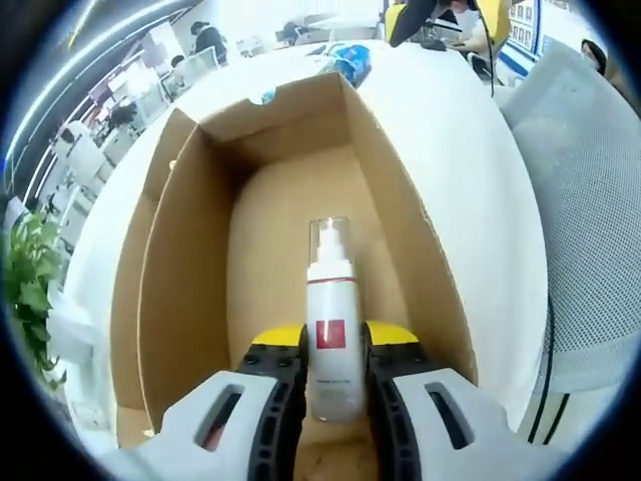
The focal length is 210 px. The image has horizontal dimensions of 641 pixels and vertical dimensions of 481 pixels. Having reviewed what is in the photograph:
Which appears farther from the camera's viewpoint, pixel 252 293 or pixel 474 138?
pixel 474 138

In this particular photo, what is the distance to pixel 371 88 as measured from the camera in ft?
1.011

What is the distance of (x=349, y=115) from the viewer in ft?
0.611

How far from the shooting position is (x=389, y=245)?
0.166m

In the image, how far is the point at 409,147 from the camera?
0.222 metres

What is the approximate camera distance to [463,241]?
0.161 m

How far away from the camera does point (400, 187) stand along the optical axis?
0.364 ft

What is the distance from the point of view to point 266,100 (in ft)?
0.545

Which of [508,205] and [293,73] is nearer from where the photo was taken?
[508,205]

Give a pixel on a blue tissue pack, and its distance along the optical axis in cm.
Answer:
(353, 60), 29.9 cm

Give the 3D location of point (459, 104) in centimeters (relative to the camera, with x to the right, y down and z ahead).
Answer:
(21.7, -21.4, 25.9)

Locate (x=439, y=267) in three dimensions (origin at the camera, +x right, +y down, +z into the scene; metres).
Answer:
(0.048, 0.015, 0.084)

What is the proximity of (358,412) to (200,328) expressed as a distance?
0.422ft

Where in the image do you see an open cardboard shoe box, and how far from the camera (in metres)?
(190,261), 0.143 metres

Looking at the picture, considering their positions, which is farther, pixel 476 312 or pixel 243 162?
pixel 243 162

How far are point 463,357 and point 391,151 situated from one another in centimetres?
11.0

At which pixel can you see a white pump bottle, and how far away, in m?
[330, 321], 0.100 m

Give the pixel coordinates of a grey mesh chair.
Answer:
[591,200]

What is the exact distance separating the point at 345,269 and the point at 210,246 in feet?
0.427

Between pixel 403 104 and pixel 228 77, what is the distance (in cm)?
68.5

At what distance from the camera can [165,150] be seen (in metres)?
0.187
